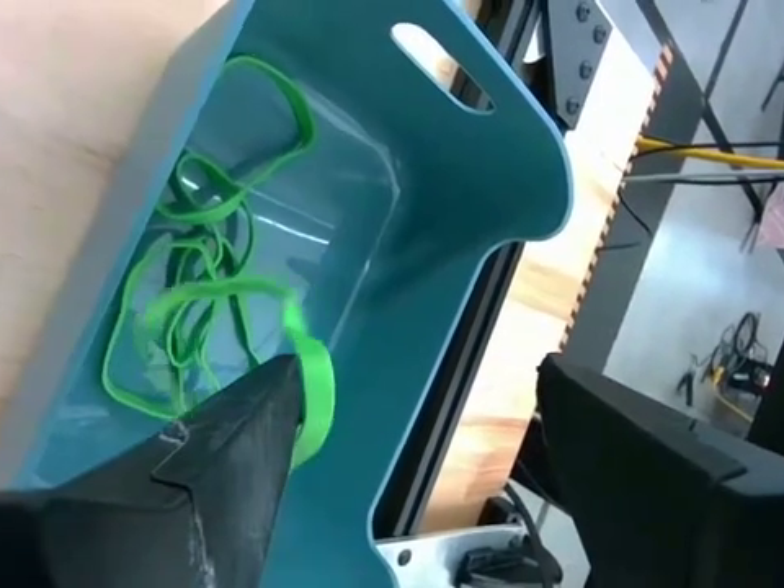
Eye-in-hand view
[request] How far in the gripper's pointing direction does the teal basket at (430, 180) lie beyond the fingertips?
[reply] 5.6 inches
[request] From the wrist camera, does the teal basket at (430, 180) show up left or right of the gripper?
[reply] right
